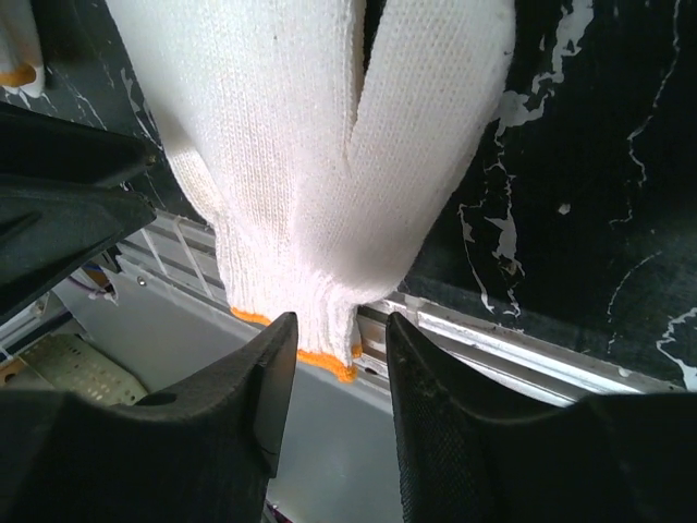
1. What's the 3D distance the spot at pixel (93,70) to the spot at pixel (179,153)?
approx. 86 mm
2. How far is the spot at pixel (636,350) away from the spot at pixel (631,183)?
approx. 56 mm
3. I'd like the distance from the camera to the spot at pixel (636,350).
approx. 127 mm
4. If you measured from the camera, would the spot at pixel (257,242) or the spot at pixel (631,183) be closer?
the spot at pixel (631,183)
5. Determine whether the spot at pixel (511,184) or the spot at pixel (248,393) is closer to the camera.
the spot at pixel (248,393)
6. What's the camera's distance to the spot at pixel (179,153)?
approx. 173 mm
